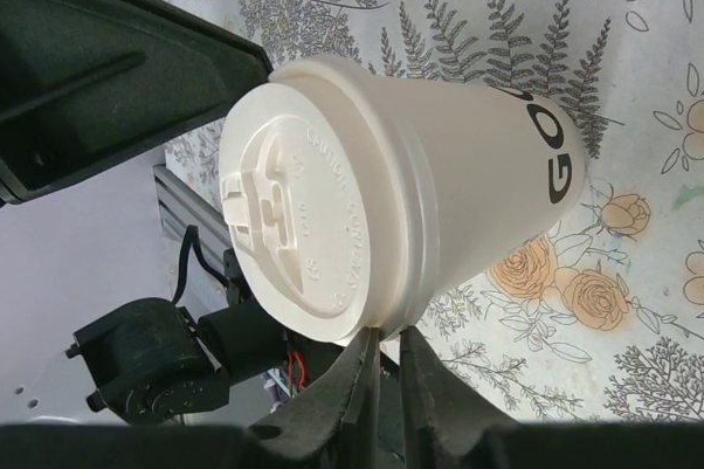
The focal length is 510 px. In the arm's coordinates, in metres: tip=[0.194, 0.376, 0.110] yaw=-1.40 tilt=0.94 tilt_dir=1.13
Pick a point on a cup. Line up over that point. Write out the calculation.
Cup: at (397, 178)
Going straight down, the gripper lands at: (581, 250)
Offset right in the image ~ 0.007 m (measured parallel to the ground, though from here the point appears left of the landing spot)
Offset up in the image ~ 0.047 m
Image right, in the arm's axes = (cos(yaw), sin(yaw)) = (cos(-1.40), sin(-1.40)) = (0.170, -0.985)
Image up, in the arm's axes = (-sin(yaw), cos(yaw)) = (0.985, 0.170)
Move = offset right * image right + offset up * image up = 0.007 * (0.170, -0.985) + 0.047 * (0.985, 0.170) = (0.047, 0.001) m
New position = tip + move = (0.194, 0.376) + (0.047, 0.001) = (0.241, 0.377) m
Length of the move = sqrt(0.047**2 + 0.001**2) = 0.047 m
Lined up already (within 0.02 m)? 0.047 >= 0.02, so no
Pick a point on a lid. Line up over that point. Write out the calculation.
Lid: at (296, 214)
Going straight down, the gripper lands at: (581, 250)
Offset right in the image ~ -0.029 m
Offset up in the image ~ 0.032 m
Image right, in the arm's axes = (cos(yaw), sin(yaw)) = (cos(-1.40), sin(-1.40)) = (0.170, -0.985)
Image up, in the arm's axes = (-sin(yaw), cos(yaw)) = (0.985, 0.170)
Move = offset right * image right + offset up * image up = -0.029 * (0.170, -0.985) + 0.032 * (0.985, 0.170) = (0.027, 0.034) m
New position = tip + move = (0.194, 0.376) + (0.027, 0.034) = (0.221, 0.410) m
Length of the move = sqrt(0.027**2 + 0.034**2) = 0.043 m
Lined up already (within 0.02 m)? 0.043 >= 0.02, so no
